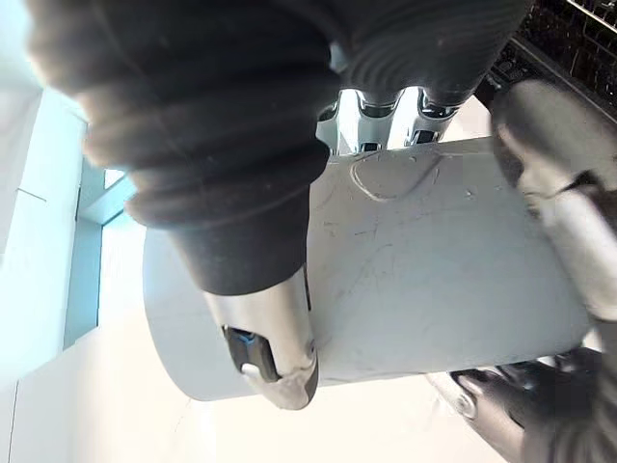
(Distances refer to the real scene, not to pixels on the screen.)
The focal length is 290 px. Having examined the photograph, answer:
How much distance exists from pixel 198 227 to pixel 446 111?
100 millimetres

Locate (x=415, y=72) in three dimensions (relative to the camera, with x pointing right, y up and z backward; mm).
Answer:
(30, 46, -77)

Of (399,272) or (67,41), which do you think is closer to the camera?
(67,41)

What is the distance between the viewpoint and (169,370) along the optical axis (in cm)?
9.4

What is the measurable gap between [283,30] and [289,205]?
1.18 inches

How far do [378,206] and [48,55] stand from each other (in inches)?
3.07

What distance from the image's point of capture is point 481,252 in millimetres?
83

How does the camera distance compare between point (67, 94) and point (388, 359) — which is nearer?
point (67, 94)

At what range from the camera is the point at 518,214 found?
0.274 ft

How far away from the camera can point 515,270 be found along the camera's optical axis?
0.082 m

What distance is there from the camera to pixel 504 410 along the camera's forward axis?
98mm

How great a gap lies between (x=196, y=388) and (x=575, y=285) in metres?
0.116

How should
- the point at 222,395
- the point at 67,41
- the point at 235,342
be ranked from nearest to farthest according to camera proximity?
1. the point at 67,41
2. the point at 235,342
3. the point at 222,395

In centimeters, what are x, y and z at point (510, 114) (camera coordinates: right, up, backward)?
(5.2, 3.2, -7.2)

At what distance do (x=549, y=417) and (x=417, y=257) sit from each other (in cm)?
6.4

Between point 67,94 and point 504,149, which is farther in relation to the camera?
point 504,149

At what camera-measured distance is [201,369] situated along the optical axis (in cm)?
9.4

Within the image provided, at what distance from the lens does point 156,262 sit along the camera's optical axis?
0.092m

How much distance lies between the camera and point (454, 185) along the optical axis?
0.086 meters

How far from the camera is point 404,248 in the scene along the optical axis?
0.281ft

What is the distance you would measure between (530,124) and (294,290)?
0.069 metres

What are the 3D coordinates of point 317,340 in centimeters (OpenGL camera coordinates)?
(0.5, -3.0, -9.0)

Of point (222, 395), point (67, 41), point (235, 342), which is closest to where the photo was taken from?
point (67, 41)
